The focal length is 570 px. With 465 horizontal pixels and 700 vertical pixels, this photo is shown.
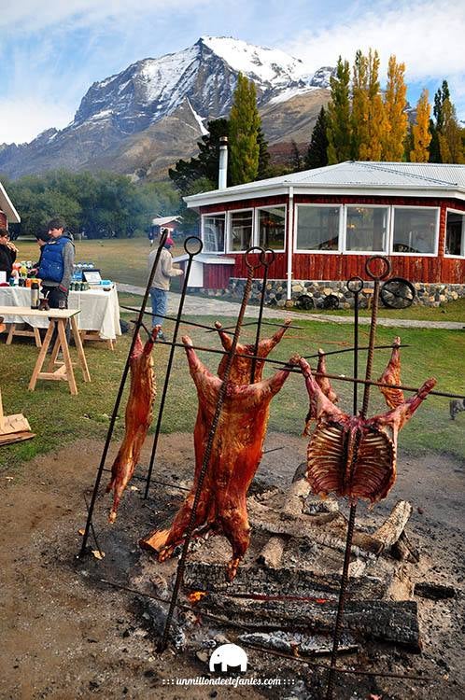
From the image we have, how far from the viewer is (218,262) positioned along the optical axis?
64.1 ft

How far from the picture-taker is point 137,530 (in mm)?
3807

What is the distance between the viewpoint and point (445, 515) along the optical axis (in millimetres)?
4371

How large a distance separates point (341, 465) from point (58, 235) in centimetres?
741

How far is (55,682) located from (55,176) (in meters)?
50.9

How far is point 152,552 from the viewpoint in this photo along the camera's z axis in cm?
330

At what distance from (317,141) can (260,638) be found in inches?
1645

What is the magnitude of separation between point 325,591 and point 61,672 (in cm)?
132

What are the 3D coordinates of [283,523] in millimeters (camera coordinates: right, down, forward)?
(311, 1057, 3455)

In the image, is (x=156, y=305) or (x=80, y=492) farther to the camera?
(x=156, y=305)

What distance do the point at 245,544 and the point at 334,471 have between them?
88cm

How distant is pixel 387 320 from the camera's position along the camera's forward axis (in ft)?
50.4

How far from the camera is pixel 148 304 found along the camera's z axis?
18047 mm

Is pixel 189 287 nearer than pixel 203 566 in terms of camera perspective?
No

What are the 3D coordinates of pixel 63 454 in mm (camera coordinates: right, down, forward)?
(-1575, 968, 5262)

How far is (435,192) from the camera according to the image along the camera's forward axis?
1684cm

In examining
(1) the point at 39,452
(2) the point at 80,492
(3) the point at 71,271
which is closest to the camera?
(2) the point at 80,492

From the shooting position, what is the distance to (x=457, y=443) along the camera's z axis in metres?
6.21

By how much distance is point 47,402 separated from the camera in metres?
6.91

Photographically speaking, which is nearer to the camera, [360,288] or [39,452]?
[360,288]

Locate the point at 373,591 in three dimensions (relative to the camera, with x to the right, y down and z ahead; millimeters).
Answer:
(719, 1226, 2875)

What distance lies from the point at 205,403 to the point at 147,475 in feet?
6.80

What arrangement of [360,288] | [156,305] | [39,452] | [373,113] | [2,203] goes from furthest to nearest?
[373,113] → [2,203] → [156,305] → [39,452] → [360,288]
